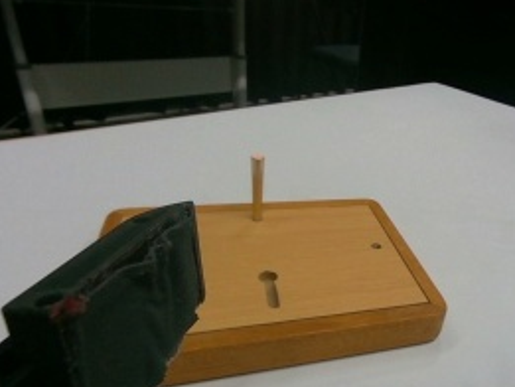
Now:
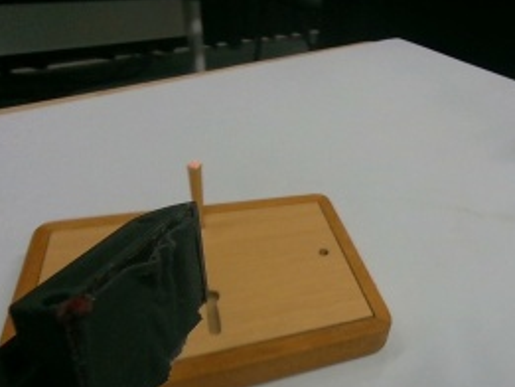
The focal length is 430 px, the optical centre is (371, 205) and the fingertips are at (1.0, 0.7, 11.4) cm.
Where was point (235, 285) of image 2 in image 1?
[292, 268]
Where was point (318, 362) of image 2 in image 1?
[373, 344]
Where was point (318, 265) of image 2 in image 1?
[371, 256]
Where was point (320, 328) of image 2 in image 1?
[376, 309]
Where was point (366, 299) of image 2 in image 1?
[420, 287]
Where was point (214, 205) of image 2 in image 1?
[270, 203]
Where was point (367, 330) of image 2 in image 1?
[423, 314]
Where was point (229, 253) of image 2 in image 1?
[286, 242]
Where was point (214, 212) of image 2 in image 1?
[270, 208]
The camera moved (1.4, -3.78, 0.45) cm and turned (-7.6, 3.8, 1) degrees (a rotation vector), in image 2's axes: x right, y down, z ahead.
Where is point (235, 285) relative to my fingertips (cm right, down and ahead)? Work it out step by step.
Match in image 1: (292, 268)
Lens distortion: small
Without the rotation = (292, 268) rotated by (7.6, -3.8, -1) degrees = (264, 213)
Parallax in y = 213 − 285 = -72 px
Pixels from centre = 213 − 205 = 8 px
Depth = (focal length × move down − pixels from centre × move ahead) ÷ parallax = (430 × (-3.78) − 8 × 0.45) ÷ (-72) = (-1625.4 − 3.6) ÷ (-72) = -1629 ÷ (-72) = 22.6 cm
Right of the camera = (x − centre x) × depth ÷ focal length = (235 − 371) × 22.6 ÷ 430 = -7.1 cm
Down from the camera = (y − centre y) × depth ÷ focal length = (285 − 205) × 22.6 ÷ 430 = 4.2 cm
From the fingertips = (right, down, depth) − fingertips = (-7.1, 4.2, 22.6) − (1.0, 0.7, 11.4) = (-8.1, 3.5, 11.2) cm
Would closing now pinch that exact spot? no
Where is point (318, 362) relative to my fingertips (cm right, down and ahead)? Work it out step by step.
Match in image 1: (373, 344)
Lens distortion: small
Without the rotation = (373, 344) rotated by (7.6, -3.8, -1) degrees = (347, 284)
Parallax in y = 284 − 362 = -78 px
Pixels from centre = 284 − 205 = 79 px
Depth = (focal length × move down − pixels from centre × move ahead) ÷ parallax = (430 × (-3.78) − 79 × 0.45) ÷ (-78) = (-1625.4 − 35.55) ÷ (-78) = -1660.95 ÷ (-78) = 21.3 cm
Right of the camera = (x − centre x) × depth ÷ focal length = (318 − 371) × 21.3 ÷ 430 = -2.6 cm
Down from the camera = (y − centre y) × depth ÷ focal length = (362 − 205) × 21.3 ÷ 430 = 7.8 cm
From the fingertips = (right, down, depth) − fingertips = (-2.6, 7.8, 21.3) − (1.0, 0.7, 11.4) = (-3.6, 7.1, 9.9) cm
Would closing now pinch that exact spot? no
